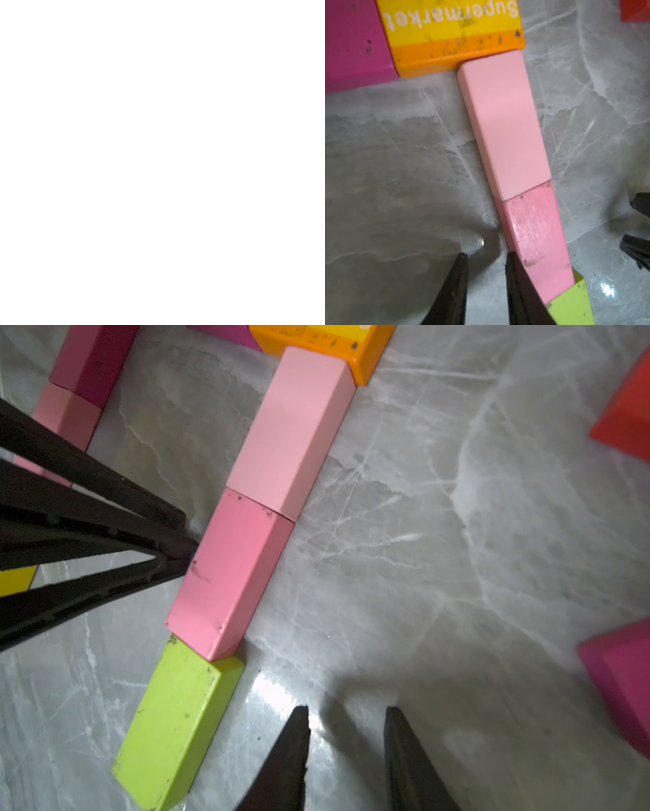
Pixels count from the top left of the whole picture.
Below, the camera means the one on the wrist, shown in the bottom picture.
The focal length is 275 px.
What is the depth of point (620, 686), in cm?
7.1
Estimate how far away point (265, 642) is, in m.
0.117
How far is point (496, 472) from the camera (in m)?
0.098
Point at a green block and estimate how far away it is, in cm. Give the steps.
Pixel: (178, 721)
Opposite edges: (137, 709), (210, 742)
Apparent size = √((210 − 137)² + (742 − 709)²) = 80 px
Physical size ≈ 3.2 cm
Distance from the camera = focal length × physical size / apparent size = 275 × 3.2 / 80 = 11.0 cm
